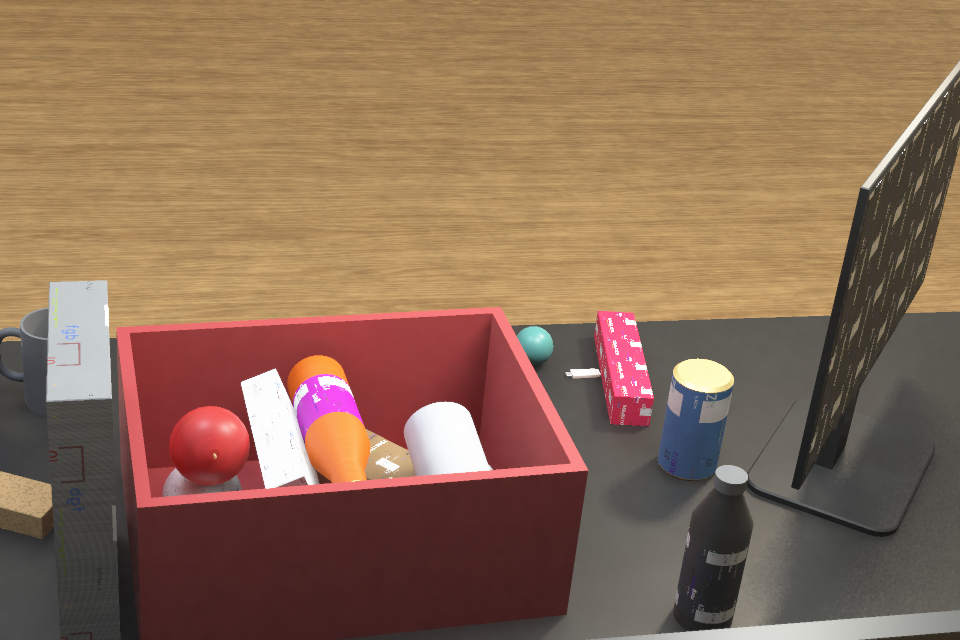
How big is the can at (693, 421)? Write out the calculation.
Real size ~ 13.4 cm
Opposite edges: (682, 479), (706, 360)
Size in pixels = sqrt((706 - 682)**2 + (479 - 360)**2) = 121 px
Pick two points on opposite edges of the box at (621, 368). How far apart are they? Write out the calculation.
Real size ~ 5.3 cm
Opposite edges: (601, 372), (645, 364)
Size in pixels = sqrt((645 - 601)**2 + (372 - 364)**2) = 45 px
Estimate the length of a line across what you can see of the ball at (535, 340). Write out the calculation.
Real size ~ 4.4 cm
Opposite edges: (529, 327), (545, 360)
Size in pixels = sqrt((545 - 529)**2 + (360 - 327)**2) = 37 px
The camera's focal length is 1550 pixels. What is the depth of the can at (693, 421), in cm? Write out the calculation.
Depth = focal length * real size / size in pixels = 1550 * 13.4 / 121 = 171.7 cm
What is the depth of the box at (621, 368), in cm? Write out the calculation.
Depth = focal length * real size / size in pixels = 1550 * 5.3 / 45 = 182.6 cm
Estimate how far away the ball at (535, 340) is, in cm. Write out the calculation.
Depth = focal length * real size / size in pixels = 1550 * 4.4 / 37 = 184.3 cm
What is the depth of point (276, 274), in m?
3.27
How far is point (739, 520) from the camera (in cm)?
142.1
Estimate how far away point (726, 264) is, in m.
3.50
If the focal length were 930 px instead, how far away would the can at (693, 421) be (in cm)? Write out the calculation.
Depth = focal length * real size / size in pixels = 930 * 13.4 / 121 = 103.0 cm
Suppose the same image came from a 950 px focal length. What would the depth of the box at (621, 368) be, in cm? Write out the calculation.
Depth = focal length * real size / size in pixels = 950 * 5.3 / 45 = 111.9 cm
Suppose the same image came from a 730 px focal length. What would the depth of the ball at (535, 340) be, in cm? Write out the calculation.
Depth = focal length * real size / size in pixels = 730 * 4.4 / 37 = 86.8 cm
